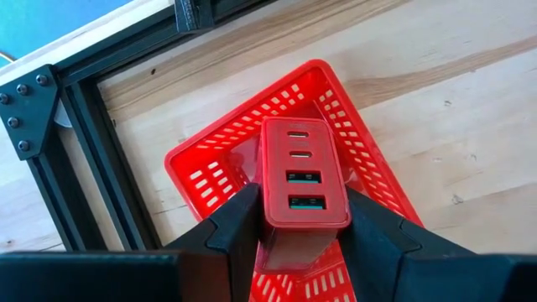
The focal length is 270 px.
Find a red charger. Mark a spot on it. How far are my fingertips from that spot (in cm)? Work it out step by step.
Where the fingertips would meet: at (295, 200), depth ≈ 11.0 cm
Red charger: at (304, 195), depth ≈ 8.6 cm
Ahead = object depth - fingertip depth = 8.6 - 11.0 = -2.4 cm
Right of the fingertips ≈ 0.1 cm
Down from the fingertips ≈ -0.5 cm
Straight-line distance = sqrt(ahead^2 + right^2 + down^2) = sqrt((-2.4)^2 + 0.1^2 + (-0.5)^2) = 2.5 cm
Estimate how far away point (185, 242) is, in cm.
6.2
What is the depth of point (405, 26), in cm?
18.6
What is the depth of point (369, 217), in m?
0.076
